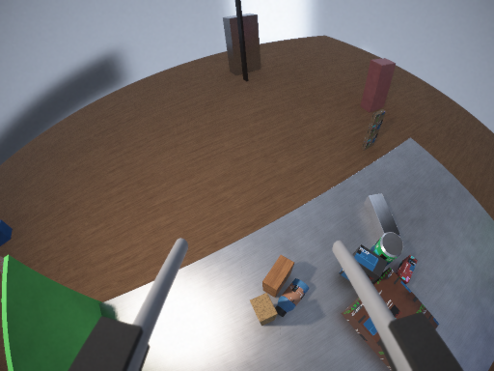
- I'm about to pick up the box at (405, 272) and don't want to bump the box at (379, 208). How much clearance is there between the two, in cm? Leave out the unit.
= 6.7
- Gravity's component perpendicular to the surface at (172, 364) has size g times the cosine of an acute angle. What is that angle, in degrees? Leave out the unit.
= 0
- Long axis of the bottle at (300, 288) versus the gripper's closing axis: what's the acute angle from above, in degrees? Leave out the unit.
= 49
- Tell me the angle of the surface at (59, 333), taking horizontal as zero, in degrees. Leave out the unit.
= 90
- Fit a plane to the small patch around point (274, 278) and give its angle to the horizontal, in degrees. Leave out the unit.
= 0
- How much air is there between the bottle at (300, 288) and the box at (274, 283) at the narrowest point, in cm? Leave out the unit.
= 0.9
